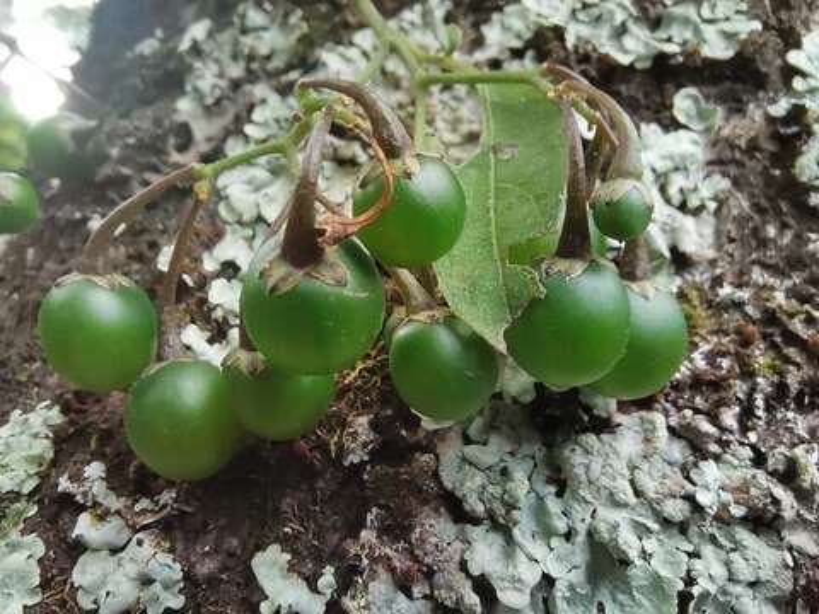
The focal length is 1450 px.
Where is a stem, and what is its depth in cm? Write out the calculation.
Pixel: (575, 195)
Edges: (567, 103), (577, 258)
Apparent size = √((577 - 567)² + (258 - 103)²) = 155 px
Physical size ≈ 1.4 cm
Distance = focal length × physical size / apparent size = 1450 × 1.4 / 155 = 13.1 cm
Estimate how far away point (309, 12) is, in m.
0.189
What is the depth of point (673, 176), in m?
0.163
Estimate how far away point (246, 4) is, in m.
0.192
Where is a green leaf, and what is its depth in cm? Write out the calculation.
Pixel: (507, 210)
Edges: (480, 333), (531, 87)
Apparent size = √((531 - 480)² + (333 - 87)²) = 251 px
Physical size ≈ 2.4 cm
Distance = focal length × physical size / apparent size = 1450 × 2.4 / 251 = 13.9 cm
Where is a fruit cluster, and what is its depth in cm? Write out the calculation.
Pixel: (347, 306)
Edges: (55, 367), (644, 249)
Apparent size = √((644 - 55)² + (367 - 249)²) = 601 px
Physical size ≈ 5.4 cm
Distance = focal length × physical size / apparent size = 1450 × 5.4 / 601 = 13.0 cm
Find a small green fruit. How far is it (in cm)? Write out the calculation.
Pixel: (316, 314)
Edges: (248, 330), (383, 299)
Apparent size = √((383 - 248)² + (330 - 299)²) = 139 px
Physical size ≈ 1.2 cm
Distance = focal length × physical size / apparent size = 1450 × 1.2 / 139 = 12.5 cm
